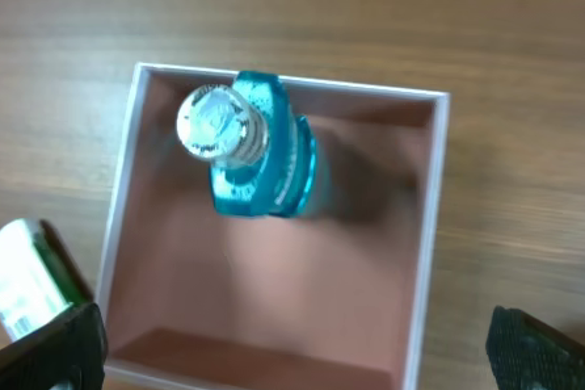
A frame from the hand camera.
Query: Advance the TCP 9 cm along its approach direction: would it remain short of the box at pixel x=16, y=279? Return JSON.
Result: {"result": true}
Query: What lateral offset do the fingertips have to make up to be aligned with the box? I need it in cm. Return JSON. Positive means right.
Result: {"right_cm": -23.2}
